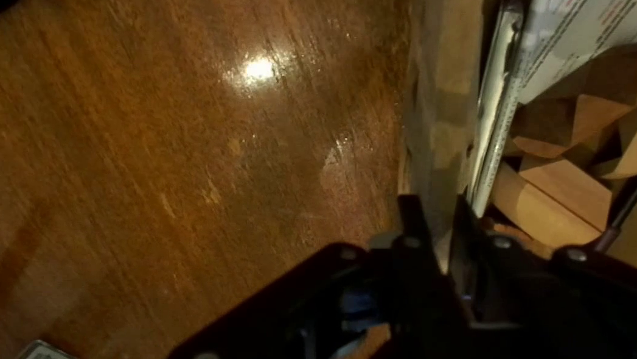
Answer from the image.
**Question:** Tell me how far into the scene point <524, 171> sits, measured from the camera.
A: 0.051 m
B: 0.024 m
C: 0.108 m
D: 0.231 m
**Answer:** D

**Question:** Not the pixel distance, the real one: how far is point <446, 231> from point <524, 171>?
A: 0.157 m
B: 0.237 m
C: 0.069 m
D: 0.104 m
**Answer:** D

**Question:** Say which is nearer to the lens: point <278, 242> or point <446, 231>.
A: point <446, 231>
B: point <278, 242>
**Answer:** A

